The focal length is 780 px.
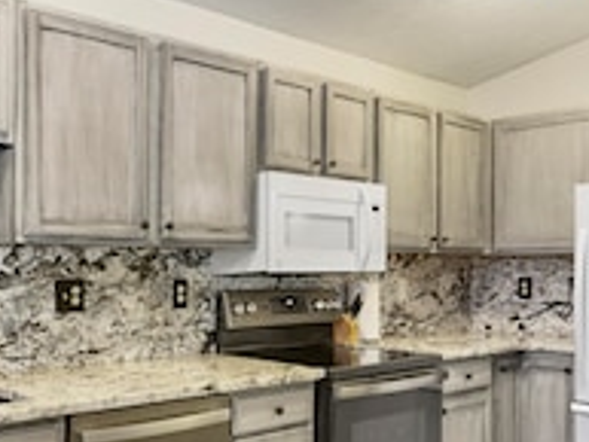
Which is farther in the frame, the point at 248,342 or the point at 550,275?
the point at 550,275

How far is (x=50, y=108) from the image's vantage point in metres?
2.53

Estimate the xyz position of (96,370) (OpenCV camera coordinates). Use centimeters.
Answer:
(-77, 57, 285)

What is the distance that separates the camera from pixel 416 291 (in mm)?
4671

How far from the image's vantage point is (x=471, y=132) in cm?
462

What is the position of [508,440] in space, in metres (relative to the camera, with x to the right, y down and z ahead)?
(1.07, 1.15, 4.19)

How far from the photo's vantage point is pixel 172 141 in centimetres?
294

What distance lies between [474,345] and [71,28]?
2.60m

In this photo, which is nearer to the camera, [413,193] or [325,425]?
[325,425]

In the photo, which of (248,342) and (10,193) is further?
(248,342)

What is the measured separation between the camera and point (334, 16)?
382 cm

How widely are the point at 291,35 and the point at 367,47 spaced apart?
0.51 meters

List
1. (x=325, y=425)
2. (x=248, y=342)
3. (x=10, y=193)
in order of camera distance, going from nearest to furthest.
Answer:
1. (x=10, y=193)
2. (x=325, y=425)
3. (x=248, y=342)

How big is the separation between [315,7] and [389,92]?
998 mm

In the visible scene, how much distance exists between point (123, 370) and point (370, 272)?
4.82 ft

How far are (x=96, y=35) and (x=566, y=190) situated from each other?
9.14ft

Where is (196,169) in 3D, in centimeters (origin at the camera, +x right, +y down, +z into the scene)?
(-40, -20, 304)

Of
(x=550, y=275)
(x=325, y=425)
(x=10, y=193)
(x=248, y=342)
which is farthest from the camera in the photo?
(x=550, y=275)

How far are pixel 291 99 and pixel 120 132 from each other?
3.09 feet

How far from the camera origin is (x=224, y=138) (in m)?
3.14

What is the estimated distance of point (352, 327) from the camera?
4.03m

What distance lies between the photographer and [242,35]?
3.69 m

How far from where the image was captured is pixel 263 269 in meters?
3.31
